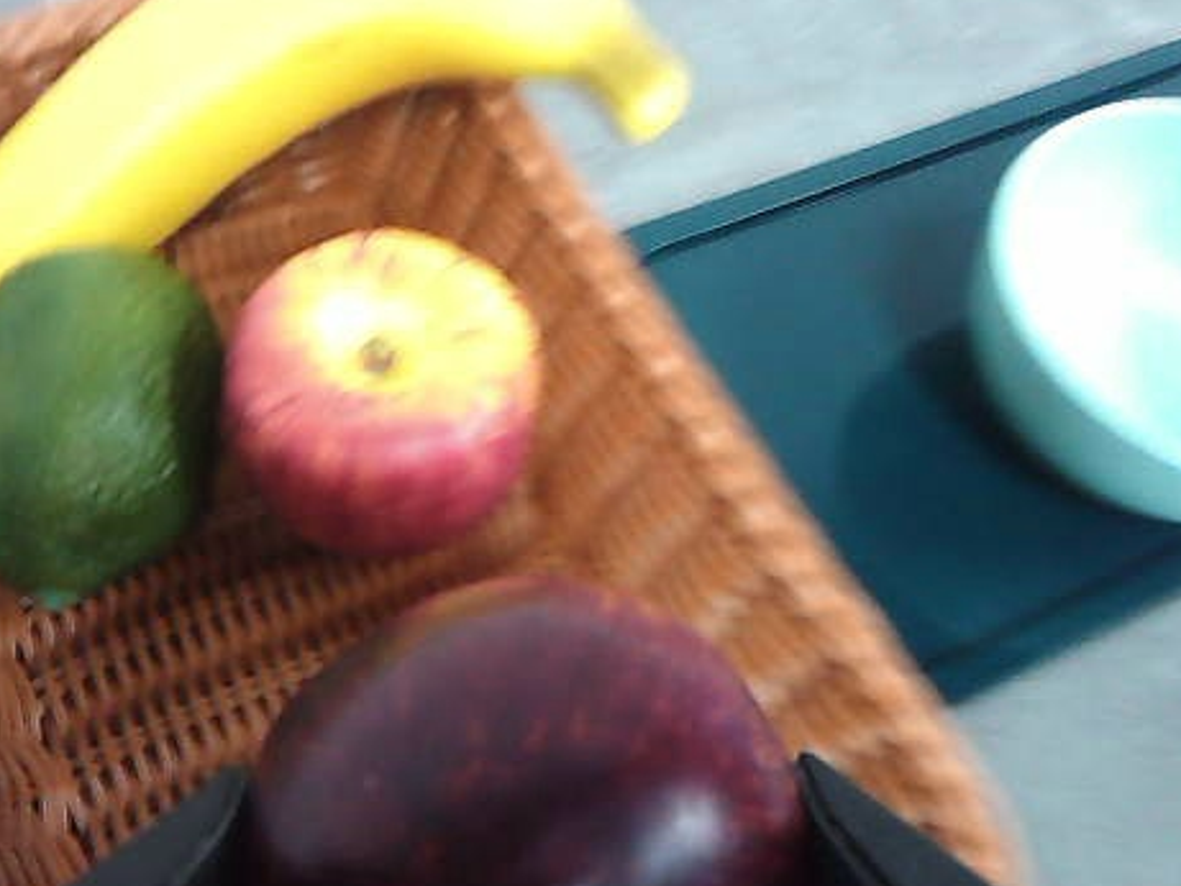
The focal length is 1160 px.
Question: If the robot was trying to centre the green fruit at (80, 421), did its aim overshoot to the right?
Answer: yes

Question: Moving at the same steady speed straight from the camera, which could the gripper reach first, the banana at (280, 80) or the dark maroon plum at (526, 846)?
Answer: the dark maroon plum

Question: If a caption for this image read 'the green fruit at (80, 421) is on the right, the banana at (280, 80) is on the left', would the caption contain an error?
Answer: yes

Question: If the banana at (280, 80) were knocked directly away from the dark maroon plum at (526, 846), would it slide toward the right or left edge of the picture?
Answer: left

